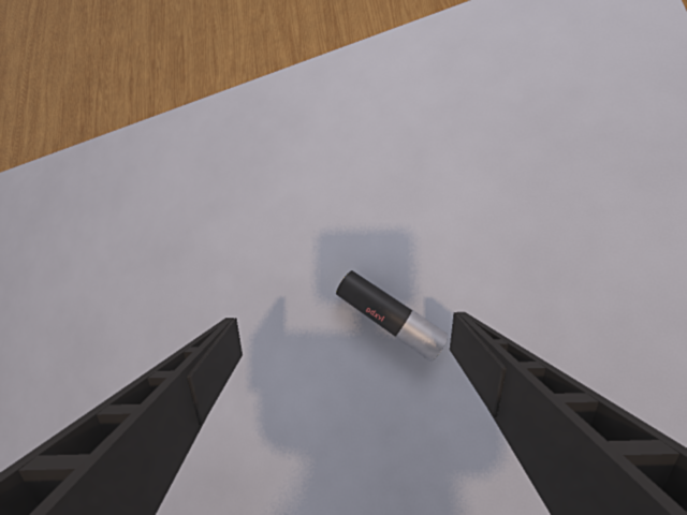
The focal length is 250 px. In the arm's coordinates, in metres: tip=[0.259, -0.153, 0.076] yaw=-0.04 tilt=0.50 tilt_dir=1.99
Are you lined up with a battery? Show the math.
Battery: pixel (392, 315)
Where the gripper would land: (367, 319)
Gap right in the image ≈ 0.017 m
Gap up in the image ≈ 0.004 m
Image right, in the arm's axes = (cos(yaw), sin(yaw)) = (cos(-0.04), sin(-0.04)) = (0.999, -0.040)
Image up, in the arm's axes = (-sin(yaw), cos(yaw)) = (0.040, 0.999)
Move = gap right × image right + gap up × image up = 0.017 × (0.999, -0.040) + 0.004 × (0.040, 0.999) = (0.017, 0.003) m
Target = tip + move = (0.259, -0.153) + (0.017, 0.003) = (0.276, -0.150) m
Distance to move = √(0.017² + 0.003²) = 0.017 m
Lined up (within 0.02 m)? 0.017 < 0.02, so yes
